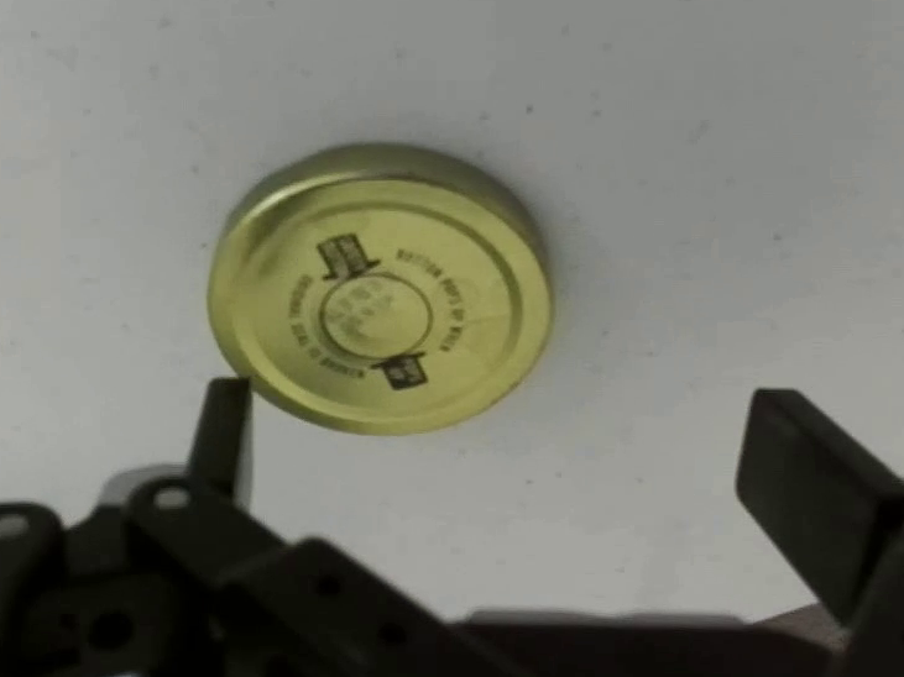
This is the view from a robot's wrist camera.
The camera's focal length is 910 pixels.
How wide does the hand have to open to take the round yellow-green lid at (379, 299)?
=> ~2.5 inches
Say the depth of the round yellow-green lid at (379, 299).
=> ~6.8 inches
